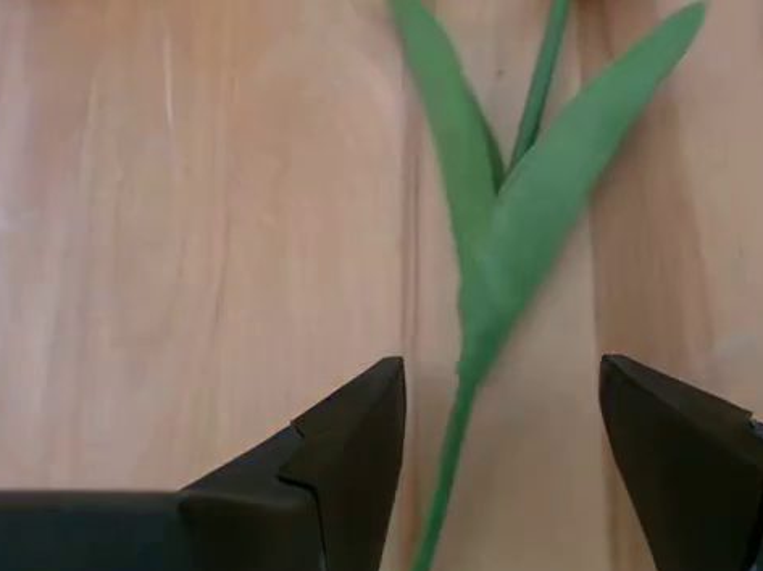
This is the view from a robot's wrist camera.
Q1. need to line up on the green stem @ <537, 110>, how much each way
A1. Right by 0.012 metres, up by 0.054 metres

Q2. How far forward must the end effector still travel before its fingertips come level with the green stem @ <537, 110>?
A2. 0.045 metres

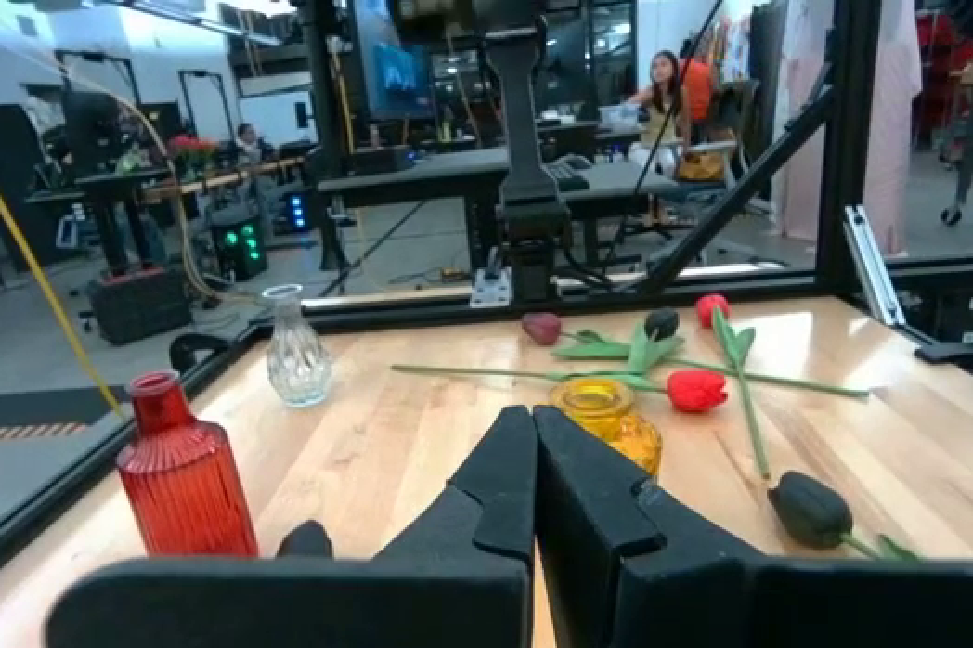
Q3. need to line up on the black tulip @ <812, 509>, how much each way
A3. Right by 0.172 metres, down by 0.142 metres

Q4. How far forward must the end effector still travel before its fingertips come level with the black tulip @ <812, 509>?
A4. 0.178 metres

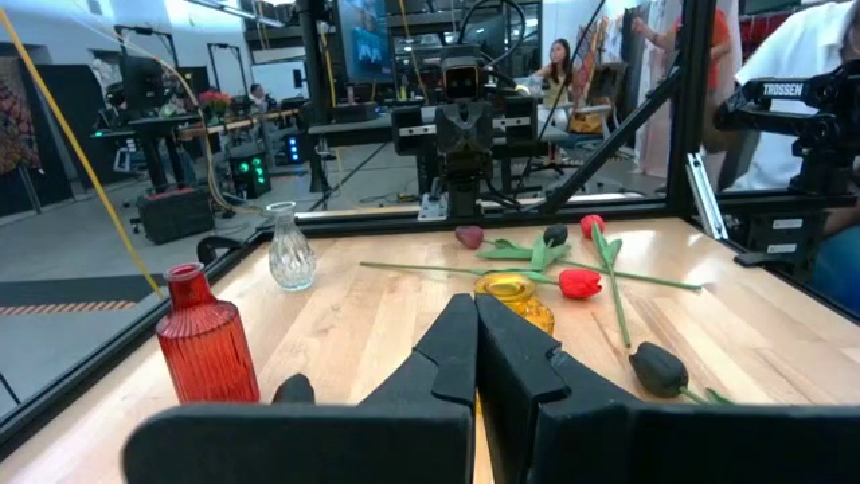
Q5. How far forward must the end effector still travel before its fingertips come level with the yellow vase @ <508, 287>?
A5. 0.193 metres

